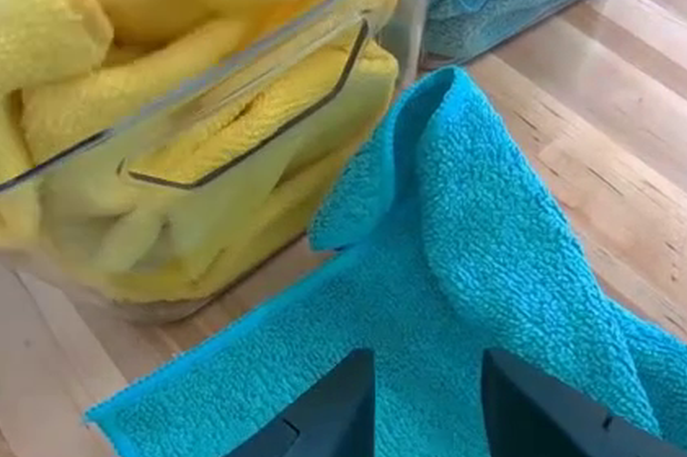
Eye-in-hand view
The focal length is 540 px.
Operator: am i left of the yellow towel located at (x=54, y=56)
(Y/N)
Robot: N
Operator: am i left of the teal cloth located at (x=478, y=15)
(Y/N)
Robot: Y
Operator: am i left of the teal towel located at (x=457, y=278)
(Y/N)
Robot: Y
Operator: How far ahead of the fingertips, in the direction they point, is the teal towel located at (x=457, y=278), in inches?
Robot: About 3.2 in.
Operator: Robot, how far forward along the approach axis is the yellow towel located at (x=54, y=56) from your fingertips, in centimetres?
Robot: I'd say 2.4 cm.
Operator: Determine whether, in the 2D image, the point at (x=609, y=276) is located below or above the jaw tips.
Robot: The point at (x=609, y=276) appears above the jaw tips in the 2D image.
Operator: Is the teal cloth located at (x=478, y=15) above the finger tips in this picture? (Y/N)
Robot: Y.
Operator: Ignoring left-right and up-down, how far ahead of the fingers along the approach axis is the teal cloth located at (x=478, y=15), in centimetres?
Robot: Estimated 19.2 cm.
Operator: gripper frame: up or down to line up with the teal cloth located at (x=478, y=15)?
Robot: It's up.
